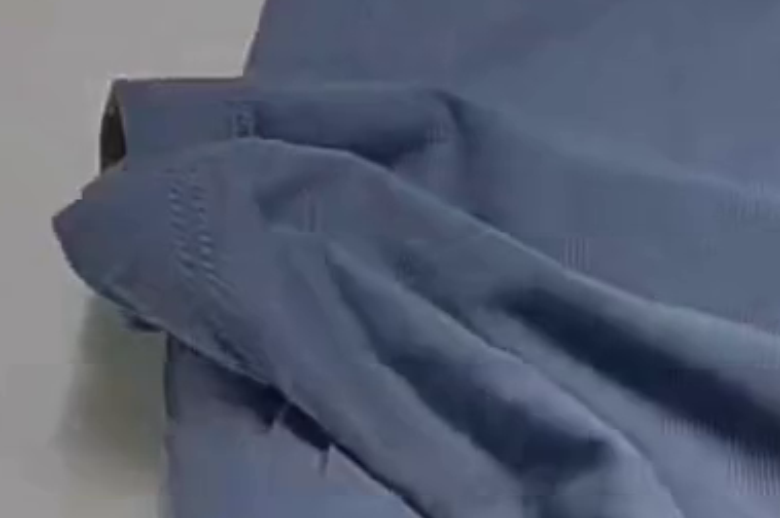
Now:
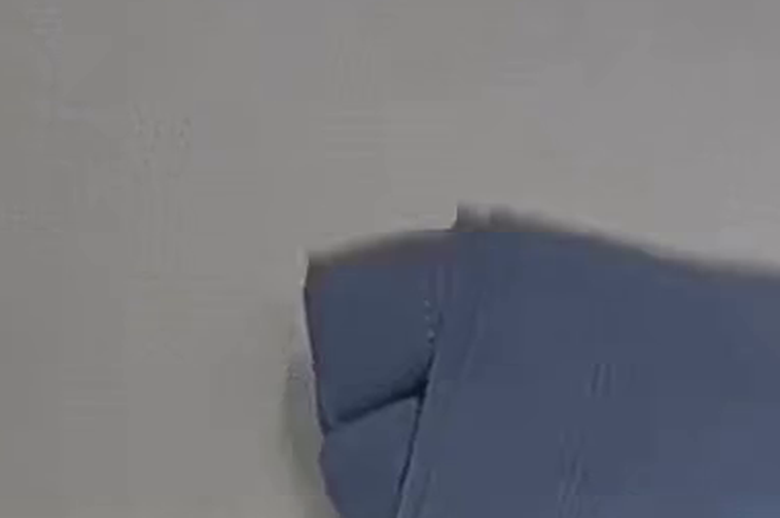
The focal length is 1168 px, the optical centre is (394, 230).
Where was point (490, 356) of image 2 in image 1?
out of view
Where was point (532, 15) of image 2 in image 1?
out of view
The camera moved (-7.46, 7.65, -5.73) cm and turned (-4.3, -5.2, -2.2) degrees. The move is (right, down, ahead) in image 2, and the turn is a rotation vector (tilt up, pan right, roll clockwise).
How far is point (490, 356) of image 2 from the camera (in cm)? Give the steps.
Match in image 1: out of view, so can't triangulate
Estimated depth ≈ 16.9 cm
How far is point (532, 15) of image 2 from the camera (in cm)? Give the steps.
Match in image 1: out of view, so can't triangulate
Estimated depth ≈ 21.7 cm
